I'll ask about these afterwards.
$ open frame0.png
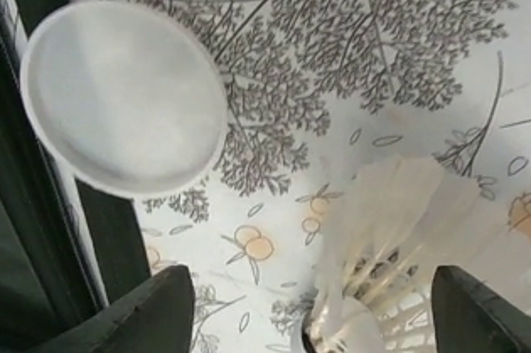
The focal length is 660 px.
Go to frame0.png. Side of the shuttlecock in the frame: right.
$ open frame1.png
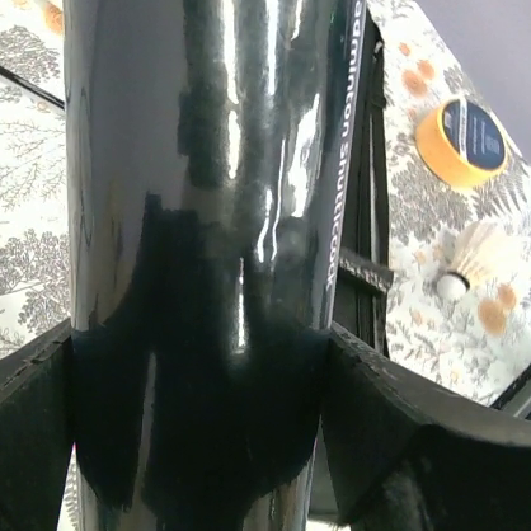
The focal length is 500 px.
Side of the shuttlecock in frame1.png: right.
